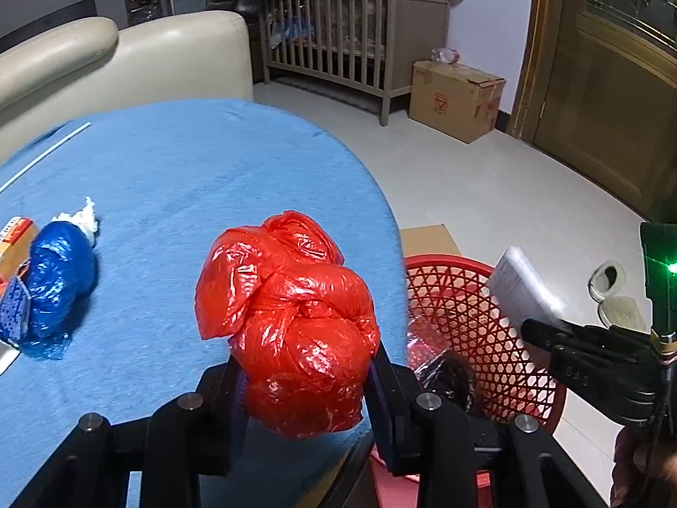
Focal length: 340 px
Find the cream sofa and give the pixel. column 88, row 64
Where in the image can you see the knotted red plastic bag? column 289, row 326
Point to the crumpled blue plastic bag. column 58, row 282
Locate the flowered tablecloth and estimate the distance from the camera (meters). I can't find the flowered tablecloth in this picture.
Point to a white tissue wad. column 85, row 214
